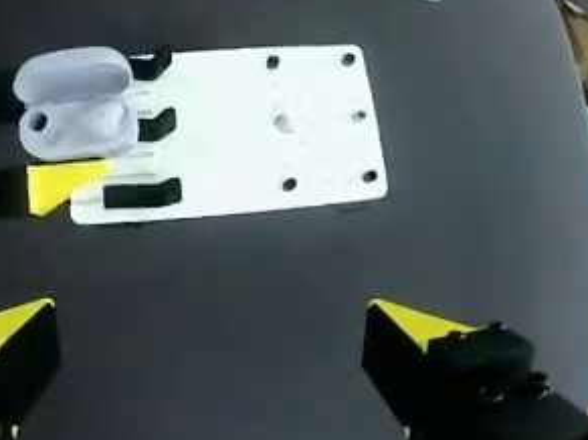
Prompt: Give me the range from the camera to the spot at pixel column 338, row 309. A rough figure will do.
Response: About 0.40 m.

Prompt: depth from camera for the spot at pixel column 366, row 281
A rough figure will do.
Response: 0.41 m, roughly.

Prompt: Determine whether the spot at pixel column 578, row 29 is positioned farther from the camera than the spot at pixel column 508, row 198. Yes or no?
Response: yes

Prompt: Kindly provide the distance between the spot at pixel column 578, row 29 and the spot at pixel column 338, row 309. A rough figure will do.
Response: About 1.95 m.

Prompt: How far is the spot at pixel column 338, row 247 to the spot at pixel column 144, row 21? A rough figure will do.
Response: About 0.30 m apart.

